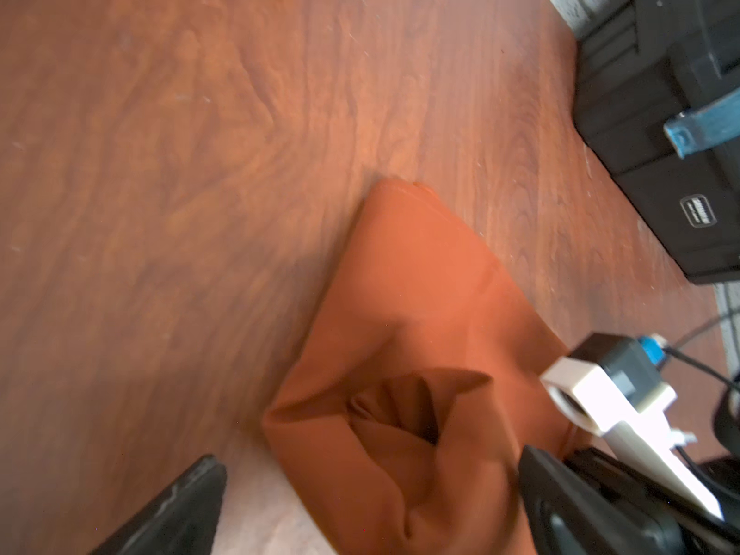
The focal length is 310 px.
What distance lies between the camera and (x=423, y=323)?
17.9cm

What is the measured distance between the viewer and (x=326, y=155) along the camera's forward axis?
17.3 centimetres

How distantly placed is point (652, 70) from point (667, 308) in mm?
289

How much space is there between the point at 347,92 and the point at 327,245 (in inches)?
3.68

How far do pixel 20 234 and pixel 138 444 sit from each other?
2.97 inches

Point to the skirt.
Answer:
(395, 457)

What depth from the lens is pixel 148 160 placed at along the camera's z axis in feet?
0.419

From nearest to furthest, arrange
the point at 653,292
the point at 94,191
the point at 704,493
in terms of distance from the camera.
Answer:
1. the point at 94,191
2. the point at 704,493
3. the point at 653,292

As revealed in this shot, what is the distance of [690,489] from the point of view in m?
0.153

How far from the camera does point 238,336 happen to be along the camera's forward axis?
5.17 inches

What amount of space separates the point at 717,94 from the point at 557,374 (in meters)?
0.320

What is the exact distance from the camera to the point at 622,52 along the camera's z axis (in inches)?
13.34

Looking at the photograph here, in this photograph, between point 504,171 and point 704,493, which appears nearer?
point 704,493

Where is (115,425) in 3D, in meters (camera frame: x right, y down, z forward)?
(-0.086, 0.047, 0.106)

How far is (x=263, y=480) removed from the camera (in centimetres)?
12.5

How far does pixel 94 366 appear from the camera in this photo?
0.106 metres

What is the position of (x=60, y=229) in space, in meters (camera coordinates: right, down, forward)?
(-0.106, -0.016, 0.110)

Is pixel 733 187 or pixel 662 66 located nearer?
pixel 662 66
